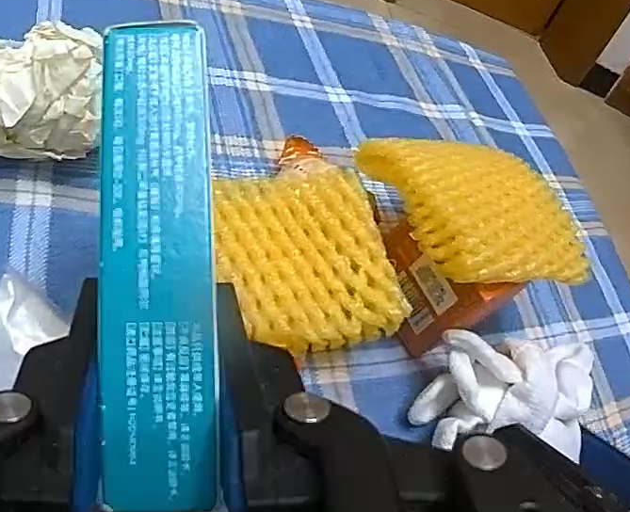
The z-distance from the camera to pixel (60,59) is 161 mm.
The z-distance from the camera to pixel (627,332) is 300 mm.
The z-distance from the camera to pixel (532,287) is 281 mm.
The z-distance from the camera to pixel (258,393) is 88 mm.
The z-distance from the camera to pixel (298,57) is 309 mm.
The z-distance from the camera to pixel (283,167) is 227 mm.
